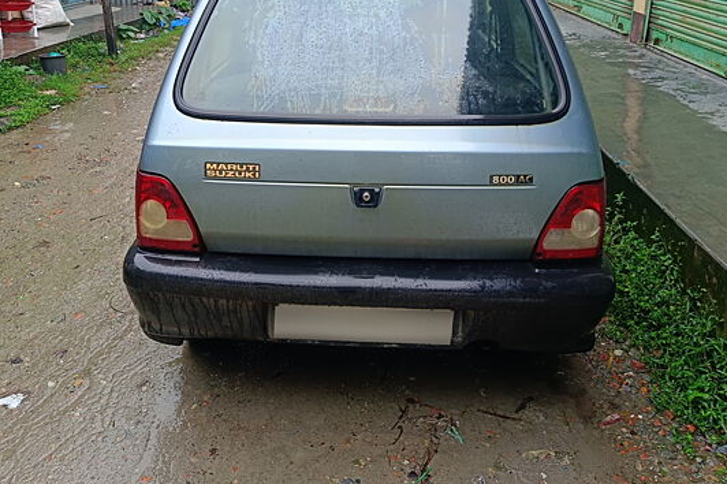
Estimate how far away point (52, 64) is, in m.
8.258
